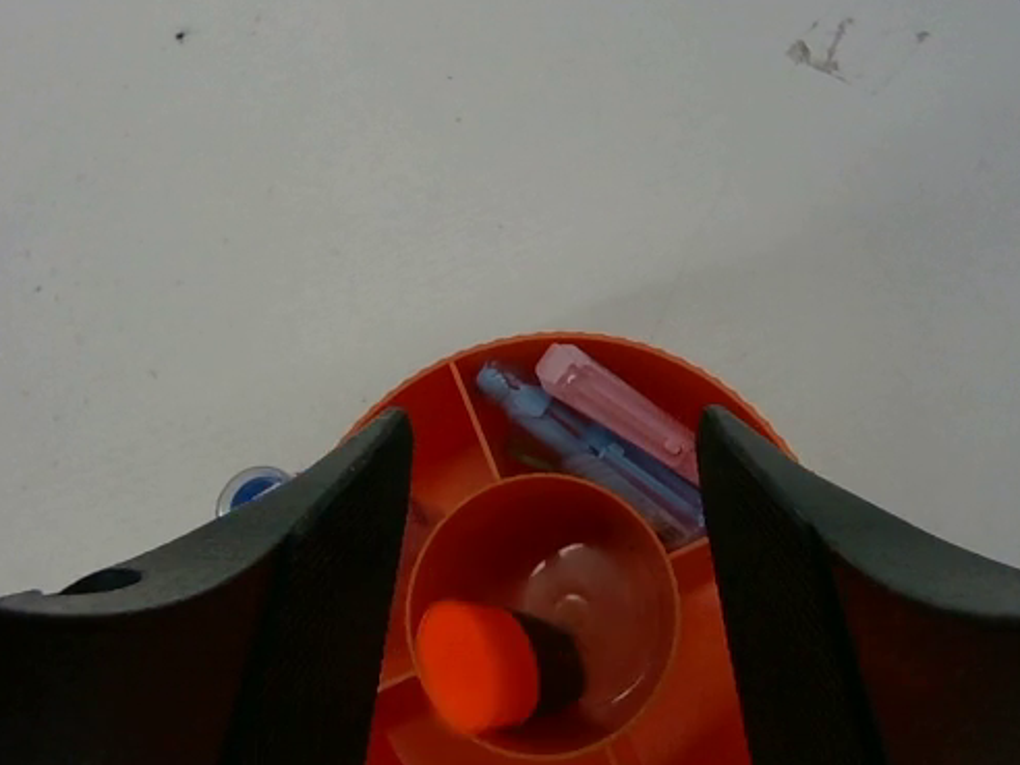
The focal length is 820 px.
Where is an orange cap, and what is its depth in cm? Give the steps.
Pixel: (473, 649)
Opposite edges: (463, 604), (493, 727)
Apparent size = sqrt((493 - 463)^2 + (727 - 604)^2) = 127 px
True size ≈ 2.7 cm
Depth = focal length * true size / apparent size = 820 * 2.7 / 127 = 17.4 cm
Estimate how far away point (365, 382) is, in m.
0.33
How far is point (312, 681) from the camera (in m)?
0.09
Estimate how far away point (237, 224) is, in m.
0.36
